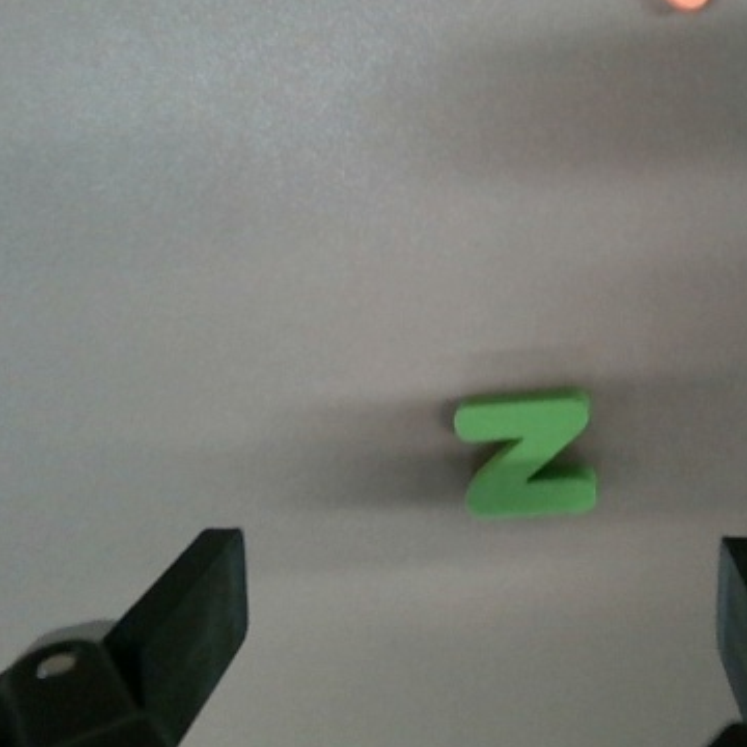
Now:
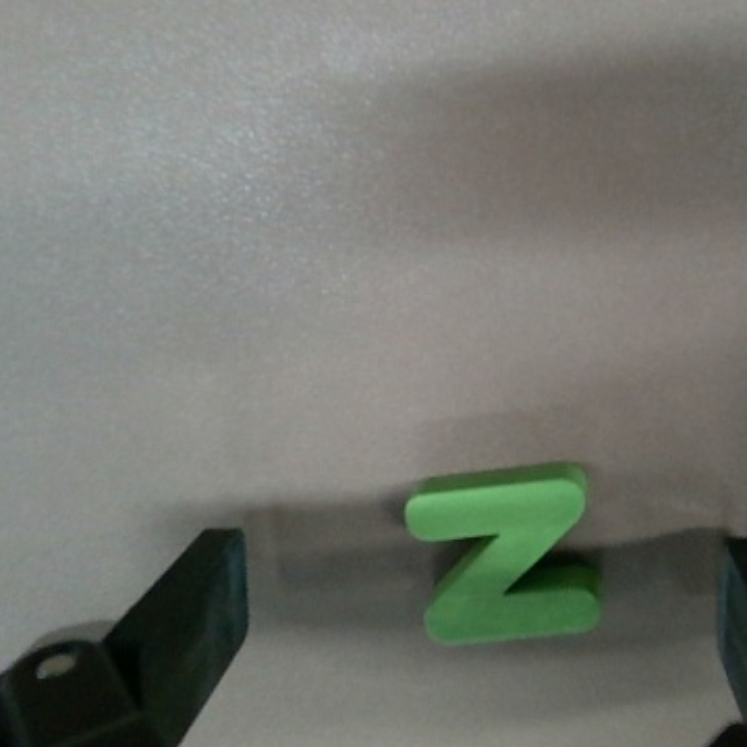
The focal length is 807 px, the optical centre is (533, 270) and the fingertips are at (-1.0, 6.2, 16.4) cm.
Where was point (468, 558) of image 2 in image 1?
[500, 455]
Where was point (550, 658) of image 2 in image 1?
[558, 532]
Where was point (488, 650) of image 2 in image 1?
[513, 523]
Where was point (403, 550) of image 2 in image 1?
[446, 441]
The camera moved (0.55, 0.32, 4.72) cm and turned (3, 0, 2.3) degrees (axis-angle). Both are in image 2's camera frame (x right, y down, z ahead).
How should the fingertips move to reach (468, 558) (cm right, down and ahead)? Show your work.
Match in image 1: (500, 455)
Lens distortion: small
Without the rotation = (500, 455) rotated by (-3, 0, -2.3) degrees = (508, 501)
Disparity in y = 501 − 558 = -57 px
Pixels from centre = 501 − 270 = 231 px
Depth = (focal length × move down − pixels from centre × move ahead) ÷ disparity = (807 × 0.32 − 231 × 4.72) ÷ (-57) = (258.24 − 1090.32) ÷ (-57) = -832.08 ÷ (-57) = 14.6 cm
Right of the camera = (x − centre x) × depth ÷ focal length = (468 − 533) × 14.6 ÷ 807 = -1.2 cm
Down from the camera = (y − centre y) × depth ÷ focal length = (558 − 270) × 14.6 ÷ 807 = 5.2 cm
From the fingertips = (right, down, depth) − fingertips = (-1.2, 5.2, 14.6) − (-1.0, 6.2, 16.4) = (-0.2, -1.0, -1.8) cm
Between the fingers? maybe
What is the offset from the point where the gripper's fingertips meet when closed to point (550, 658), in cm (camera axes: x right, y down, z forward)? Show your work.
Match in image 1: (558, 532)
Lens distortion: small
Without the rotation = (558, 532) rotated by (-3, 0, -2.3) degrees = (570, 578)
Disparity in y = 578 − 658 = -80 px
Pixels from centre = 578 − 270 = 308 px
Depth = (focal length × move down − pixels from centre × move ahead) ÷ disparity = (807 × 0.32 − 308 × 4.72) ÷ (-80) = (258.24 − 1453.76) ÷ (-80) = -1195.52 ÷ (-80) = 14.9 cm
Right of the camera = (x − centre x) × depth ÷ focal length = (550 − 533) × 14.9 ÷ 807 = 0.3 cm
Down from the camera = (y − centre y) × depth ÷ focal length = (658 − 270) × 14.9 ÷ 807 = 7.2 cm
From the fingertips = (right, down, depth) − fingertips = (0.3, 7.2, 14.9) − (-1.0, 6.2, 16.4) = (1.3, 1.0, -1.5) cm
Between the fingers? yes
